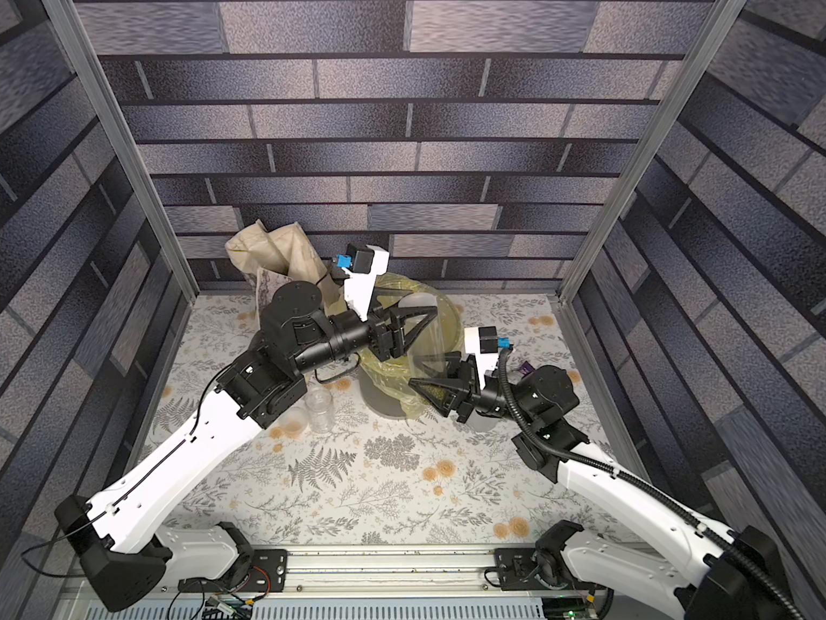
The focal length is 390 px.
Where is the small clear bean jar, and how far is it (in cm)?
(322, 417), 93.9 cm
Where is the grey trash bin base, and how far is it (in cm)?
(392, 404), 72.5 cm
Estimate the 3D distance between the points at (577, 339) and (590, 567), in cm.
73.7
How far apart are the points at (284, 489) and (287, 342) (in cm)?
54.7
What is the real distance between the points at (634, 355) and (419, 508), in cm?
64.8
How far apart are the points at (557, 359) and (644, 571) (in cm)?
62.6
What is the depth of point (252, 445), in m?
0.92
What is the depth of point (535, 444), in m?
0.57
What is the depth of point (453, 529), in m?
0.81
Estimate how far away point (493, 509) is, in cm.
82.8
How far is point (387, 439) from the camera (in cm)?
92.8
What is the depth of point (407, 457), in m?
0.90
